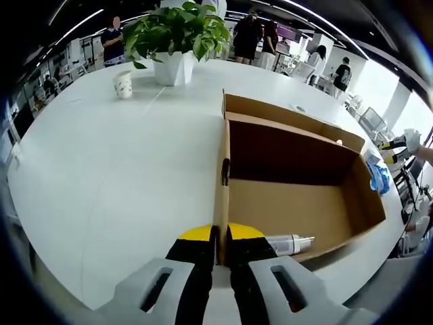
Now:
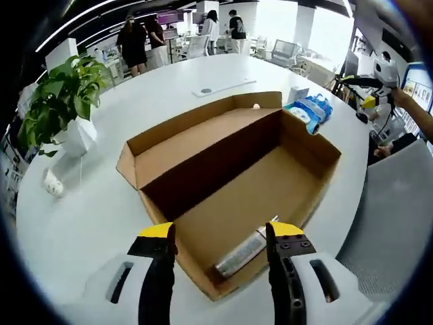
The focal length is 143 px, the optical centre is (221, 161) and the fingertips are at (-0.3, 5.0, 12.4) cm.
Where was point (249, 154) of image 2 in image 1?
[315, 173]
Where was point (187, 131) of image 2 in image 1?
[275, 122]
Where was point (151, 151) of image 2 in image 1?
[239, 114]
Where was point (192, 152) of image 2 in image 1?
[280, 127]
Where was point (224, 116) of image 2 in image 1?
[309, 132]
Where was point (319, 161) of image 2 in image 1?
[363, 219]
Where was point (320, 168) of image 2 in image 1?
[359, 226]
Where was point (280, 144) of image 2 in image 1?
[340, 185]
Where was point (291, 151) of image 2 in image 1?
[345, 198]
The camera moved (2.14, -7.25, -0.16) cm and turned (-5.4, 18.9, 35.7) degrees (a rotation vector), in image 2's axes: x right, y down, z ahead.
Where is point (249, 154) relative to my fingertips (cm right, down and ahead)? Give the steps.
In image 1: (315, 173)
Lens distortion: too large to triangulate
Depth by eye ≈ 27.7 cm
Right of the camera ≈ 5.6 cm
Down from the camera ≈ -1.3 cm
Offset = (right, down, depth) − fingertips = (5.6, -1.3, 27.7) − (-0.3, 5.0, 12.4) = (5.9, -6.3, 15.3) cm
Between the fingers? no
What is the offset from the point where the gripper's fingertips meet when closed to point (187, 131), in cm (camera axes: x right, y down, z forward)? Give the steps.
In image 1: (275, 122)
Lens distortion: too large to triangulate
Depth by eye ≈ 30.9 cm
Right of the camera ≈ -7.6 cm
Down from the camera ≈ -6.7 cm
Offset = (right, down, depth) − fingertips = (-7.6, -6.7, 30.9) − (-0.3, 5.0, 12.4) = (-7.3, -11.7, 18.5) cm
Between the fingers? no
